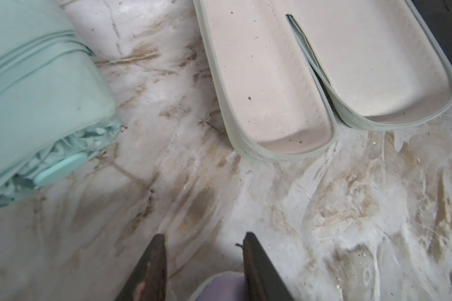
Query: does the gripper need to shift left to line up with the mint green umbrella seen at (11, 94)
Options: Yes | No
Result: Yes
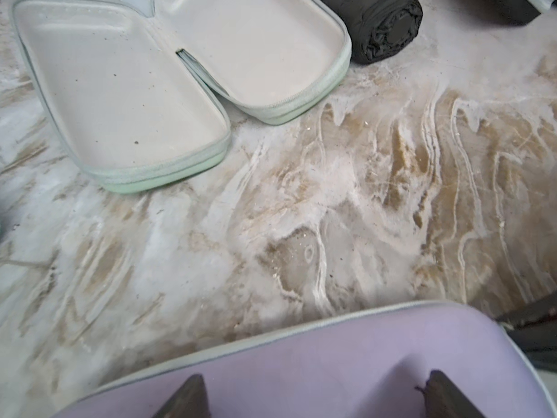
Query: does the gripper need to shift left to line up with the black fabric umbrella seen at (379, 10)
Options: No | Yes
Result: No
